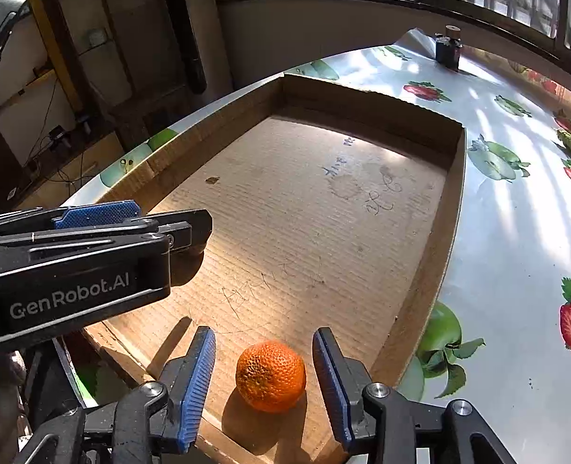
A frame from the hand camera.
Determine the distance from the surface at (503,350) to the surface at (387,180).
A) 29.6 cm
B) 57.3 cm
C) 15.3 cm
C

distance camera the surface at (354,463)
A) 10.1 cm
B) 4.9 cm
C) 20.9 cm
A

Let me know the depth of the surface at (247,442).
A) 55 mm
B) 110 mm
B

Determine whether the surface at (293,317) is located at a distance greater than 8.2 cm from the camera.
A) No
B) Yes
B

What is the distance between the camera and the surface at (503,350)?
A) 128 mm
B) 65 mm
A

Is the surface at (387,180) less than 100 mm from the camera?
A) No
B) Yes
A

